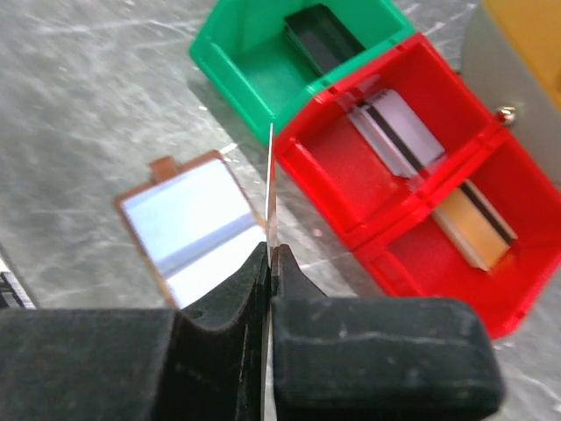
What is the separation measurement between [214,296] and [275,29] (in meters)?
0.358

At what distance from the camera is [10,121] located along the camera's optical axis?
0.979 feet

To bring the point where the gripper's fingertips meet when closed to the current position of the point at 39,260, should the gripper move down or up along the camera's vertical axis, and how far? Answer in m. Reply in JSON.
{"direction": "down", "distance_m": 0.025}

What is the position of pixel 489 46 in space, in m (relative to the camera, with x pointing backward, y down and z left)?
(-0.342, -0.162, -0.203)

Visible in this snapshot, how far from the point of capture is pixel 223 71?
1.028 feet

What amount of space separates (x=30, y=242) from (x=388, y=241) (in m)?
0.292

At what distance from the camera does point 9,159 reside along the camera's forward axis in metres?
0.290

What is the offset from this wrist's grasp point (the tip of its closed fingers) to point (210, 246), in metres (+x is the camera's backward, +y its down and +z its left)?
(-0.147, 0.016, 0.062)

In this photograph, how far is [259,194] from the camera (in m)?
0.331

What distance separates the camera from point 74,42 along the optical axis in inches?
13.04

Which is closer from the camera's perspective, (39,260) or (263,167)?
(39,260)

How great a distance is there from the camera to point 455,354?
0.031 m

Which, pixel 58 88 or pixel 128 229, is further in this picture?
pixel 58 88

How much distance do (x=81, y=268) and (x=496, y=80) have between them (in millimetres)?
429

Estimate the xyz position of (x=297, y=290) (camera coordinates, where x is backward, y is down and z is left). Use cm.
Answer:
(-9.2, 2.2, -0.3)

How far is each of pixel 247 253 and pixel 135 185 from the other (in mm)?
117

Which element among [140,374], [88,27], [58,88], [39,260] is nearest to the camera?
[140,374]

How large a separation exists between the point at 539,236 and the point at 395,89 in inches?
8.14

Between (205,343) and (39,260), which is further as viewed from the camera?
(39,260)

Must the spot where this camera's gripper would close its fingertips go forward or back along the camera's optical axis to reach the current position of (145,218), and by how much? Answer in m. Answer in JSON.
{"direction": "forward", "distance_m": 0.138}

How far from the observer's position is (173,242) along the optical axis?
0.289 m

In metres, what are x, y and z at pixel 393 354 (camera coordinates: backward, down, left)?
(-0.031, 0.013, -0.010)

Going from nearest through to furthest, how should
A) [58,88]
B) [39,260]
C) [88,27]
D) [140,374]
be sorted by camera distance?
[140,374]
[39,260]
[58,88]
[88,27]

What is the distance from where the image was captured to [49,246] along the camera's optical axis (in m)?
0.278

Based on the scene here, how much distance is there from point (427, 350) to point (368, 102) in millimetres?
365

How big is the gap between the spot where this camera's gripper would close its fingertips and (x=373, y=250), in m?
0.161

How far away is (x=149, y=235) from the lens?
0.938ft
